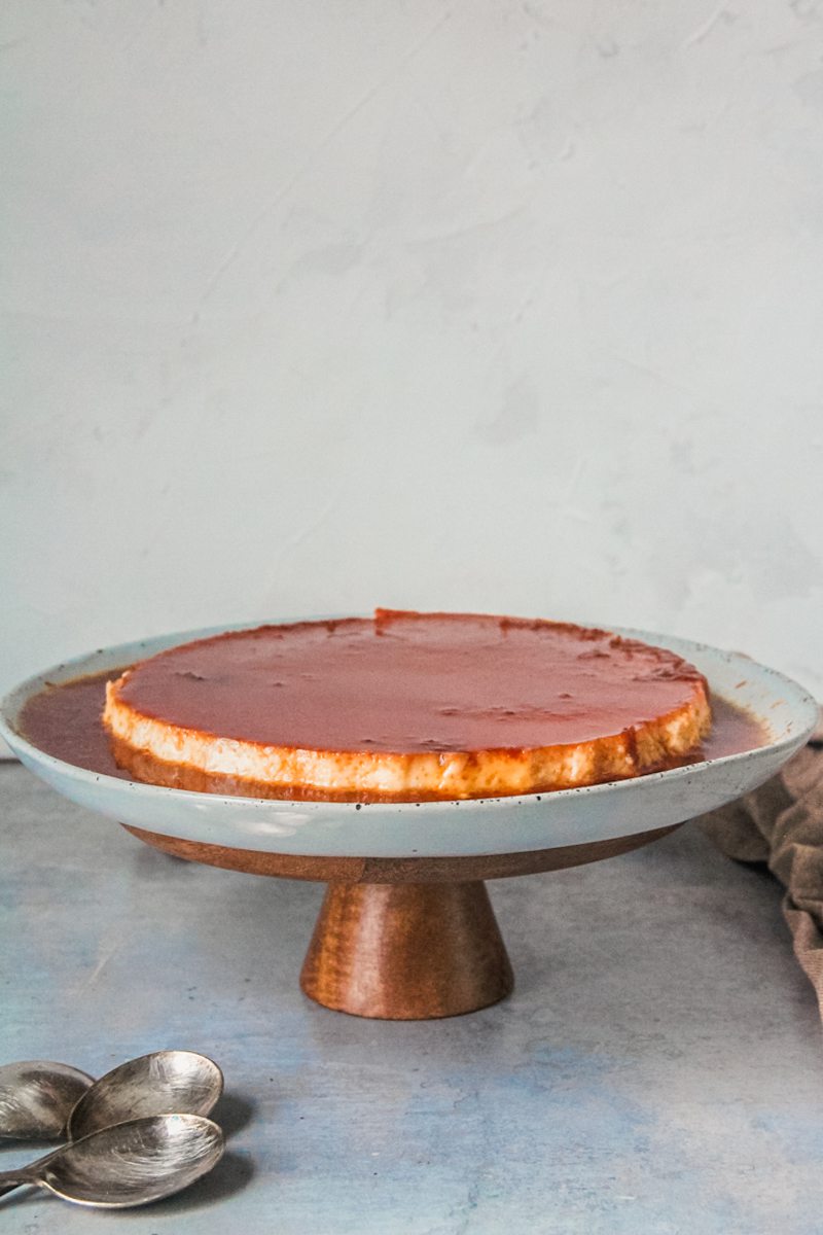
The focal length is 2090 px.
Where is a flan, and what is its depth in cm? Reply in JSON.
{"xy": [403, 708], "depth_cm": 76.0}
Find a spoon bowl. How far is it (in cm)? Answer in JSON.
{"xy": [148, 1091], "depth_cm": 71.2}
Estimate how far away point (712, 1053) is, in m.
0.754
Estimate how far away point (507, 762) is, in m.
0.704
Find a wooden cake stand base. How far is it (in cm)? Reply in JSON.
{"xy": [405, 922], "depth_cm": 77.6}
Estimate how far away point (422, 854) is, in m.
0.682
